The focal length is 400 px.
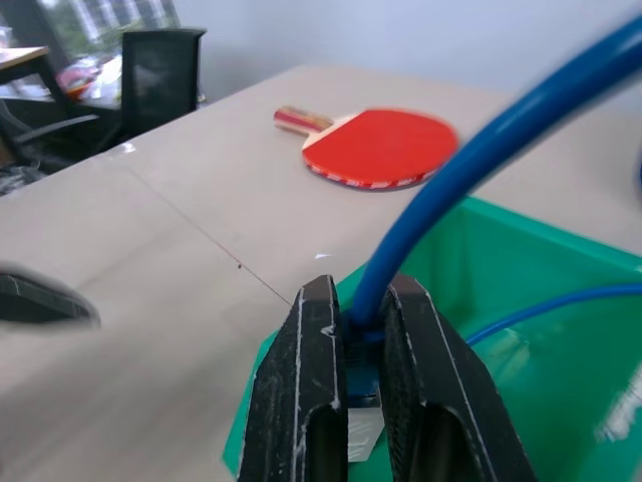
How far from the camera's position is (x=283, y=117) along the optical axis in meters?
0.550

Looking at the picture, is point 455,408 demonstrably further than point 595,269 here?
No

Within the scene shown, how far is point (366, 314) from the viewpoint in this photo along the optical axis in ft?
0.251

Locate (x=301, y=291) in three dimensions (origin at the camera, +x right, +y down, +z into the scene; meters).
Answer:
(-0.003, 0.010, 0.081)

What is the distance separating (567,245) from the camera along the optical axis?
7.15 inches

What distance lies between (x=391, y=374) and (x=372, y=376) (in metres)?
0.017

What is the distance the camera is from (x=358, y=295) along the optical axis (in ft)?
0.247

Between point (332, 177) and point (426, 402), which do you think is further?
point (332, 177)

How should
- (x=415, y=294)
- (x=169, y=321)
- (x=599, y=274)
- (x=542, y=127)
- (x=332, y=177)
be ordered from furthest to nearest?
1. (x=332, y=177)
2. (x=169, y=321)
3. (x=599, y=274)
4. (x=415, y=294)
5. (x=542, y=127)

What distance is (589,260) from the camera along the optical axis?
0.175 m

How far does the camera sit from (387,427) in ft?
0.234

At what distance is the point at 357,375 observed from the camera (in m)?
0.086

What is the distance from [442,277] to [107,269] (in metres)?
0.312

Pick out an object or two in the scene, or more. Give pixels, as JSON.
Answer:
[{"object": "thin blue cable", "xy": [471, 152]}]

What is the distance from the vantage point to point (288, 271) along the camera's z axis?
33.0 cm

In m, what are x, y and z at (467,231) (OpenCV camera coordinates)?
(0.082, -0.005, 0.214)

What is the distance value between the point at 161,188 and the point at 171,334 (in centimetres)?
25.4

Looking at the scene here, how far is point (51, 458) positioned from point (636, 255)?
0.326 m
